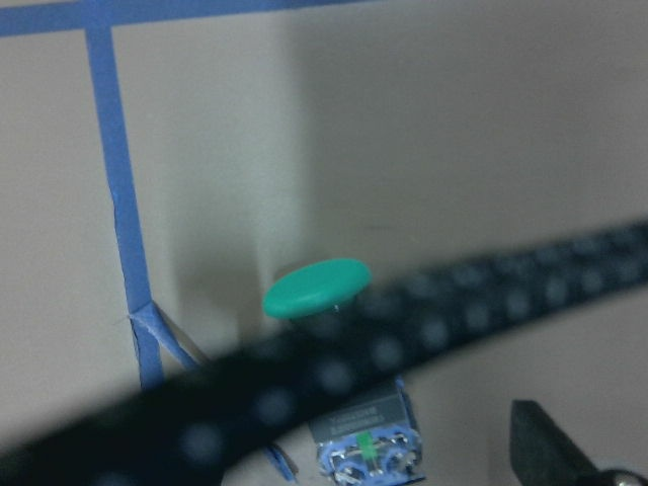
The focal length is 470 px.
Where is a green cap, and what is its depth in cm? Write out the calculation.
Location: (320, 286)
Opposite edges: (263, 306), (369, 270)
Apparent size = √((369 - 263)² + (306 - 270)²) = 112 px
True size ≈ 3.8 cm
Depth = focal length · true size / apparent size = 470 · 3.8 / 112 = 15.9 cm
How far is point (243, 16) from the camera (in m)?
0.167
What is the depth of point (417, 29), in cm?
16.7
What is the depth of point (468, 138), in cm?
17.3
